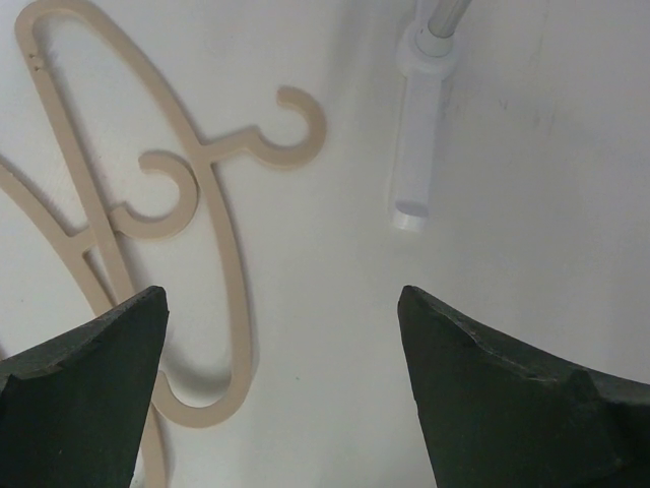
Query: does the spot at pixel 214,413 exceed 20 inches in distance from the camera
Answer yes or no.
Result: No.
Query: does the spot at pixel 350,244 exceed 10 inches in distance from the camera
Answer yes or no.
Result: Yes.
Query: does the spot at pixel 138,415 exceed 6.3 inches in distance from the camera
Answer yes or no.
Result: No.
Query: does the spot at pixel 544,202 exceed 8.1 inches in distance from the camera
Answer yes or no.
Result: Yes.
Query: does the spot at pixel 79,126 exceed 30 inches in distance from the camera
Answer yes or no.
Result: No.
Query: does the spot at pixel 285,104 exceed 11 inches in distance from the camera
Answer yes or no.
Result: Yes.
